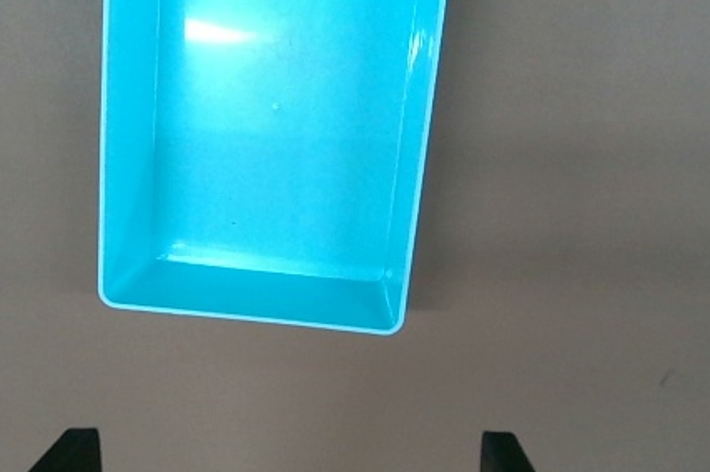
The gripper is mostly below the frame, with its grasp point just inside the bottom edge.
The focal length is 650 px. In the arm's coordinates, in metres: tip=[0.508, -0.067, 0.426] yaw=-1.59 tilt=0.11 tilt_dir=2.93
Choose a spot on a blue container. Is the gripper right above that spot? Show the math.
Blue container: pixel (268, 298)
Where the gripper would land: (329, 202)
Gap right in the picture ≈ -0.053 m
Gap up in the picture ≈ -0.073 m
Picture right, in the arm's axes = (cos(yaw), sin(yaw)) = (cos(-1.59), sin(-1.59)) = (-0.019, -1.000)
Picture up, in the arm's axes = (-sin(yaw), cos(yaw)) = (1.000, -0.019)
Move = gap right × picture right + gap up × picture up = -0.053 × (-0.019, -1.000) + (-0.073) × (1.000, -0.019) = (-0.072, 0.054) m
New position = tip + move = (0.508, -0.067) + (-0.072, 0.054) = (0.436, -0.013) m
Distance to move = √((-0.072)² + 0.054²) = 0.090 m
Lined up (within 0.02 m)? 0.090 ≥ 0.02, so no
